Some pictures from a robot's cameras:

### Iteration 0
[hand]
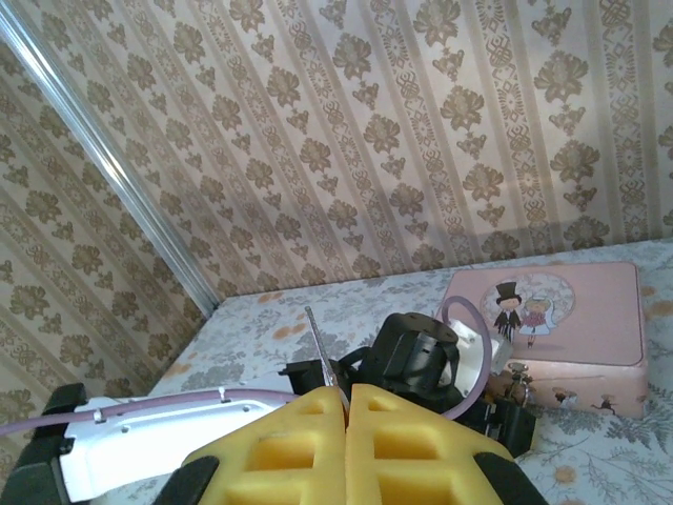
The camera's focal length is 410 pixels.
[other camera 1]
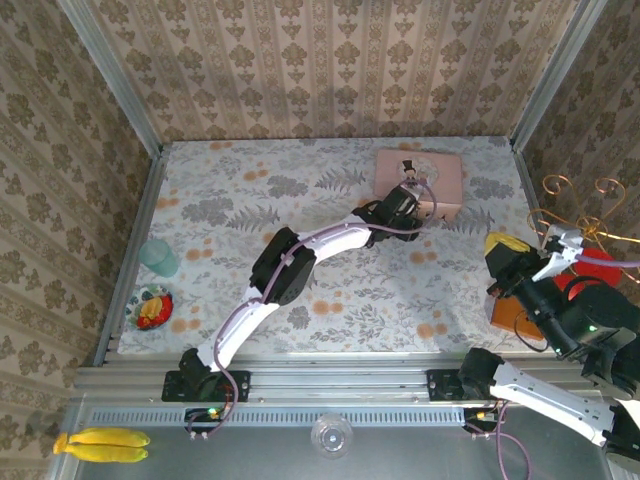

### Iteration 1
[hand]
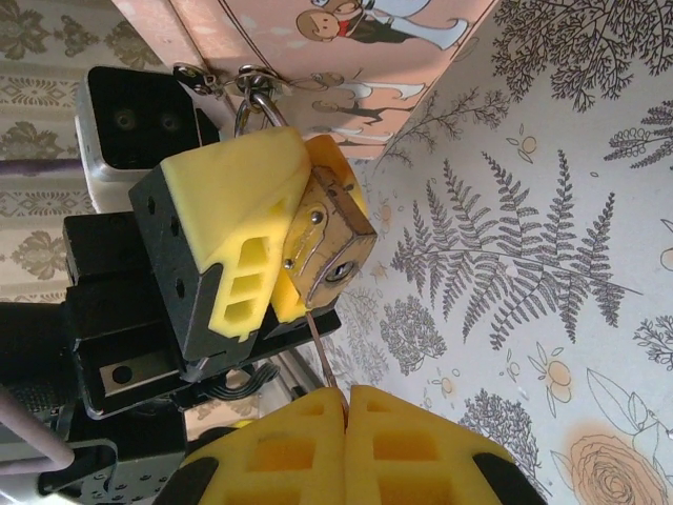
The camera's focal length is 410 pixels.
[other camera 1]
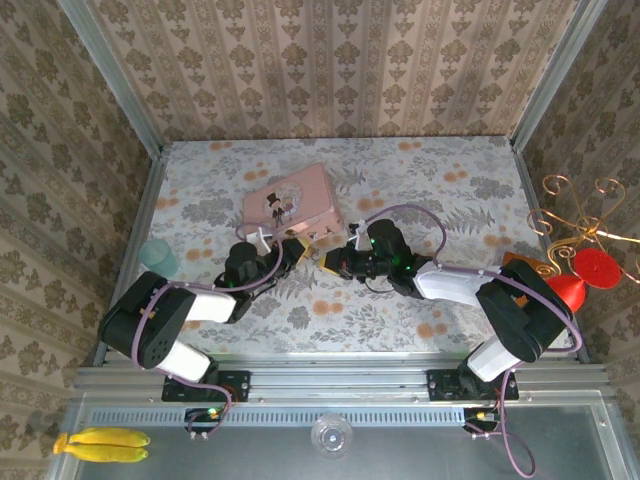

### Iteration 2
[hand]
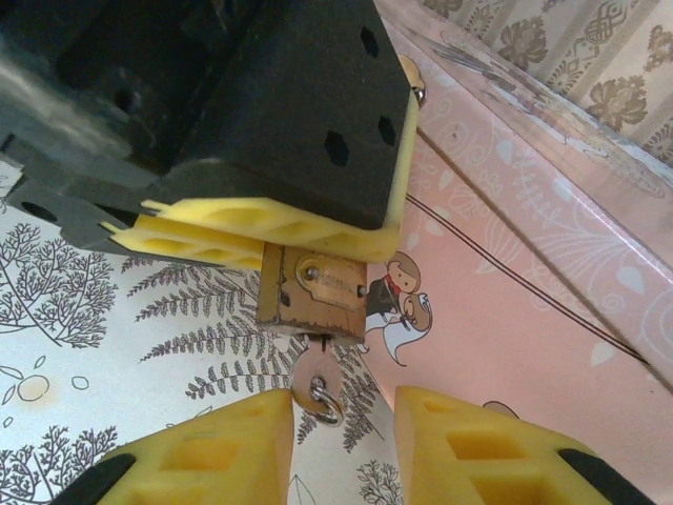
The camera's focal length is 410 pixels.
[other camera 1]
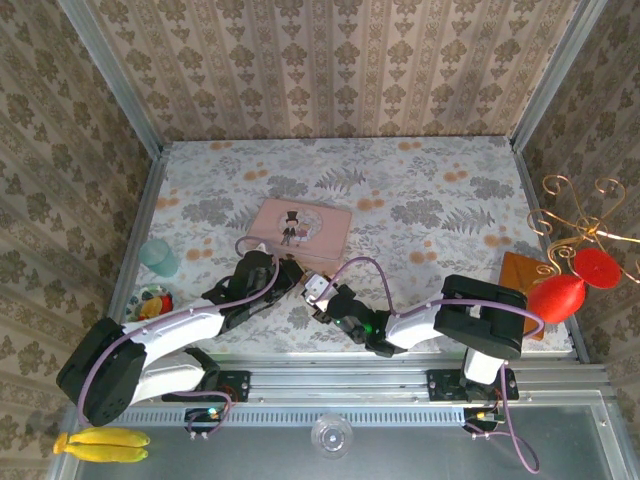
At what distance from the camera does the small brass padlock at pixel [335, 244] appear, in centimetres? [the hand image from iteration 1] ~9.9 cm
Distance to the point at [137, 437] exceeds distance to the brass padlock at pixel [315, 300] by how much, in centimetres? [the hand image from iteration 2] ~5.1 cm
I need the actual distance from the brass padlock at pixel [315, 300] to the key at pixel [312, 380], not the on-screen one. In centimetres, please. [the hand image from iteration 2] ~2.1 cm
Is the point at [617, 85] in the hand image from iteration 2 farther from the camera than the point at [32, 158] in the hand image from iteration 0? nope
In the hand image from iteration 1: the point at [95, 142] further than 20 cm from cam nope
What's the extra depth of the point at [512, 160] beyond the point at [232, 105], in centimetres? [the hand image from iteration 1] ~4.1 cm
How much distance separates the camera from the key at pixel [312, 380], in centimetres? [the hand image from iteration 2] ~9.6 cm
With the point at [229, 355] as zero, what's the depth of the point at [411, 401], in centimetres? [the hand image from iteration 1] ~14.8 cm
